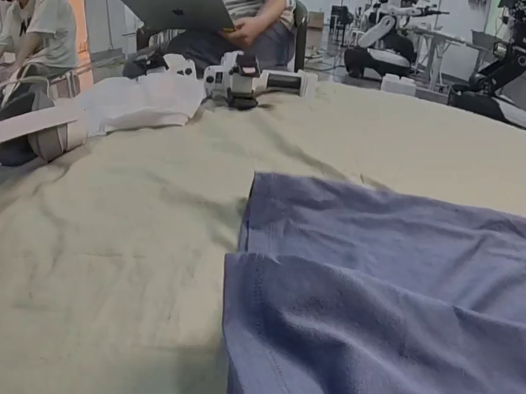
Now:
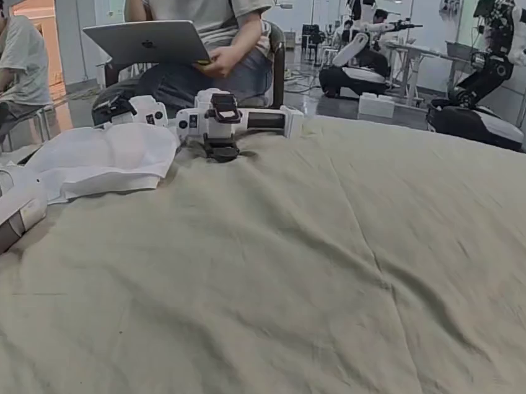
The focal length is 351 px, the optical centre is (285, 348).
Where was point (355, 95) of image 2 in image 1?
[379, 76]
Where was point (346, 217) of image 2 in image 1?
[347, 151]
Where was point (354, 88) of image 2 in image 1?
[377, 69]
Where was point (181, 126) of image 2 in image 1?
[208, 81]
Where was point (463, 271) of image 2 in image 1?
[444, 194]
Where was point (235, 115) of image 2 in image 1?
[255, 71]
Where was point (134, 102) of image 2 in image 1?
[167, 58]
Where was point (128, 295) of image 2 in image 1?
[160, 189]
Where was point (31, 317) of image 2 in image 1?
[74, 205]
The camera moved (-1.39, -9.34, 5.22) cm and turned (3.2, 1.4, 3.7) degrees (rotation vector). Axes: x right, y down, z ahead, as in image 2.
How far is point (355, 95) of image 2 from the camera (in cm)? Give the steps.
Same point in image 1: (379, 76)
Lens distortion: too large to triangulate
Depth by eye: about 296.1 cm
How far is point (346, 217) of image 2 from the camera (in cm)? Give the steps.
Same point in image 1: (347, 151)
Lens distortion: too large to triangulate
Depth by eye: about 37.8 cm
